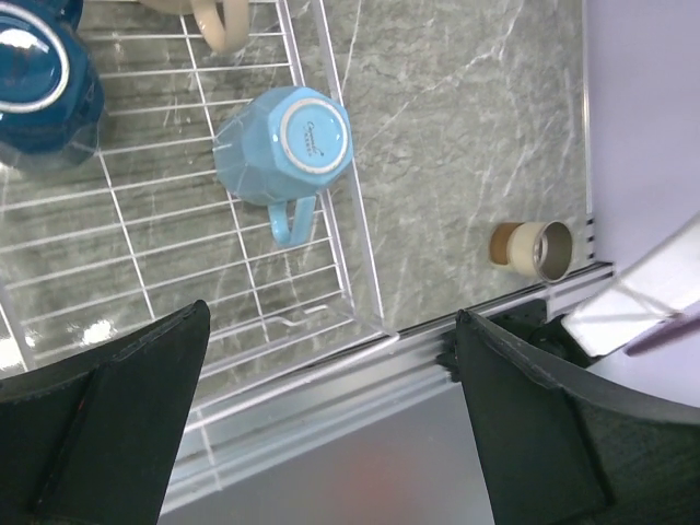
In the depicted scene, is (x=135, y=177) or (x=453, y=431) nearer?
(x=135, y=177)

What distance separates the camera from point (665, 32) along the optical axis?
0.60 metres

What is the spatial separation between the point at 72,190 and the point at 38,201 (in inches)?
0.97

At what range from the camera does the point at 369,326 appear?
0.50 meters

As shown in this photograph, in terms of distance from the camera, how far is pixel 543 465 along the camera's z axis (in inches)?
3.24

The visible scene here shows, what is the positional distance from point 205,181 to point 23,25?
0.657 feet

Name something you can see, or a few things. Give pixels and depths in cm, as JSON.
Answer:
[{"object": "upturned light blue mug", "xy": [286, 142], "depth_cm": 26.3}]

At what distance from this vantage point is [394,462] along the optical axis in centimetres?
53.2

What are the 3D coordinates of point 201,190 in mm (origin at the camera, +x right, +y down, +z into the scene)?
(-134, -68, 390)

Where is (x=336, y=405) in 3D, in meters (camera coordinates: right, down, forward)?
(-0.014, 0.158, 0.483)

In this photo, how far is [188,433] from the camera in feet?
1.32

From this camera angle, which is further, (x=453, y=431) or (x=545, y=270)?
(x=453, y=431)

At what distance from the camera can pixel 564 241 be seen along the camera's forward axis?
54.2cm

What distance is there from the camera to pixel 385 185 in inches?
19.24

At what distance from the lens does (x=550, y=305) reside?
0.66 m

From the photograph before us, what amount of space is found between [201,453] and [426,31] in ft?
1.70

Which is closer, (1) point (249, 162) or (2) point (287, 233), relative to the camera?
(1) point (249, 162)

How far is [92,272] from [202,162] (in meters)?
0.13
